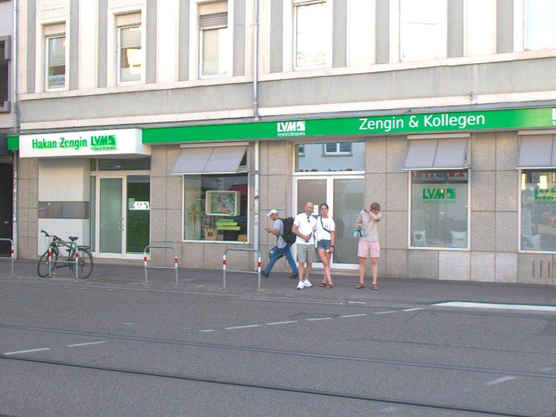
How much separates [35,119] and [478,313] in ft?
51.5

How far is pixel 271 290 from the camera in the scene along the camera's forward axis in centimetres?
1473

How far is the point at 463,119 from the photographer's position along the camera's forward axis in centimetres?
1482

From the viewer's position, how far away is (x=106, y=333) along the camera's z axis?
9145 millimetres

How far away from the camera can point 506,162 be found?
1480 centimetres

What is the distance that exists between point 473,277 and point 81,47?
43.7 feet

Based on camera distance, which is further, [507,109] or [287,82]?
[287,82]

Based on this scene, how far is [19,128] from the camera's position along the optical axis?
71.6 ft

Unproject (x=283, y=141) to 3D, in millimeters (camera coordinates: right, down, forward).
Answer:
(142, -1612, 16976)

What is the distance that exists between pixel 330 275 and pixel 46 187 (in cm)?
1092

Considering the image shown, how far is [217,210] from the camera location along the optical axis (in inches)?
750

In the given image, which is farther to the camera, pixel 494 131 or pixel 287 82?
pixel 287 82

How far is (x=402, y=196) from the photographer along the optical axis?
52.2 feet

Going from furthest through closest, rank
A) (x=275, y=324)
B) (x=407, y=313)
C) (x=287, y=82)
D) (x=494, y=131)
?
(x=287, y=82)
(x=494, y=131)
(x=407, y=313)
(x=275, y=324)

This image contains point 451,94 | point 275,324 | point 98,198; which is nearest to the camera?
point 275,324

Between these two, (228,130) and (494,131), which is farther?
(228,130)

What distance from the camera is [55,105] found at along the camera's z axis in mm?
21171

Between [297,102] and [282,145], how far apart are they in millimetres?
1115

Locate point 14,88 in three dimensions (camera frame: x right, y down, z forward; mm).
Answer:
(-8367, -3639, 21924)

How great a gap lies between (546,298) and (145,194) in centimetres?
1317

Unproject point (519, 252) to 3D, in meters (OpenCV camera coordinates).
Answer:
(5.37, 0.93, 14.64)

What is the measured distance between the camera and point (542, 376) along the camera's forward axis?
654 cm

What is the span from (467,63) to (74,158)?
37.3ft
